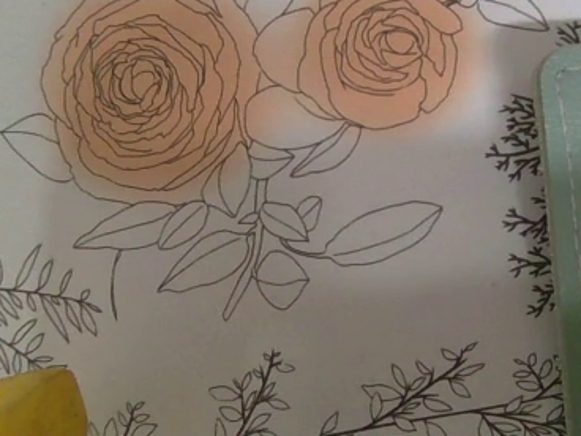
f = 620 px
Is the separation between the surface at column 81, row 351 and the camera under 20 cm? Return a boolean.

True

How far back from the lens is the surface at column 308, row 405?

The estimated depth of the surface at column 308, row 405 from the camera is 11 cm.

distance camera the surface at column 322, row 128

From where the picture was taken, the surface at column 322, row 128 is about 10 cm away.

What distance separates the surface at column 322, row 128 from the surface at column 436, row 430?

In the real scene, the surface at column 322, row 128 and the surface at column 436, row 430 are separated by 5 cm, point to point.

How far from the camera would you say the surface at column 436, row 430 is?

From the lens, the surface at column 436, row 430 is about 10 cm away.

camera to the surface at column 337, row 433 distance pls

The estimated depth of the surface at column 337, row 433 from the camera is 11 cm.

